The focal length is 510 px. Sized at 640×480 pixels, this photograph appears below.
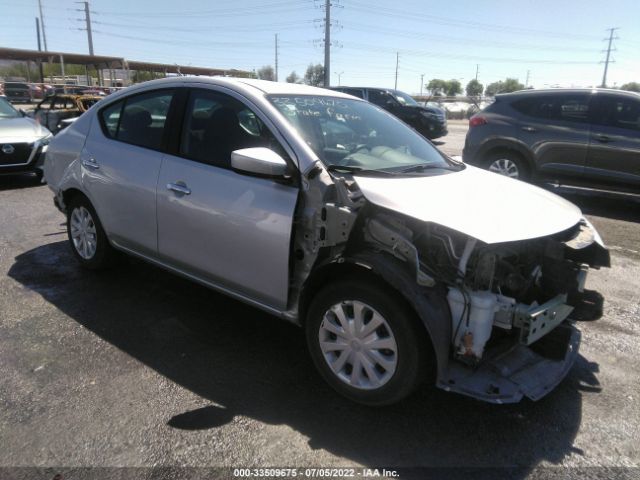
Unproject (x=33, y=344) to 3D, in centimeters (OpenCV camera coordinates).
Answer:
(-195, 71, 348)

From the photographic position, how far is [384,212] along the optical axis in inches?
111

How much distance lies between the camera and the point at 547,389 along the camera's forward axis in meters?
2.66

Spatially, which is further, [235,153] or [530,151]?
[530,151]

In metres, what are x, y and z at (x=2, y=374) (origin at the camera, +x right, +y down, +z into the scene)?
(-1.94, 0.82, 3.12)

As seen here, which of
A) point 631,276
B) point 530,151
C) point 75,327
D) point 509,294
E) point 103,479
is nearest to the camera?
point 103,479

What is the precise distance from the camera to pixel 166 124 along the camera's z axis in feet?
12.4

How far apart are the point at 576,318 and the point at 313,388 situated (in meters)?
1.62

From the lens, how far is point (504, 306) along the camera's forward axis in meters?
2.55

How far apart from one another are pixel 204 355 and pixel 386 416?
1.29m

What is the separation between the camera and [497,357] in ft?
9.13

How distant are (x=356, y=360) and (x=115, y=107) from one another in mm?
3074

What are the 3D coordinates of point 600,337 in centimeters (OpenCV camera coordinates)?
(204, 71, 372)

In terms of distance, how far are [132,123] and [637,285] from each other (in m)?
4.68

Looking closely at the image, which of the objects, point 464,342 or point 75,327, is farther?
point 75,327

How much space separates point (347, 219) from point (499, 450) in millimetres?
1390

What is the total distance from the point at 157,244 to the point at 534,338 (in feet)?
8.72

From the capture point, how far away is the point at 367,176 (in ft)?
10.0

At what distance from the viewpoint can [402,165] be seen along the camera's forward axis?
11.3ft

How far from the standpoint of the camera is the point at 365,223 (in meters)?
2.83

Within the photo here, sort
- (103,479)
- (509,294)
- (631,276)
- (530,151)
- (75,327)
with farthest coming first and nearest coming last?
(530,151), (631,276), (75,327), (509,294), (103,479)

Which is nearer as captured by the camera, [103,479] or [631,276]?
[103,479]

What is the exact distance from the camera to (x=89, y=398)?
290cm
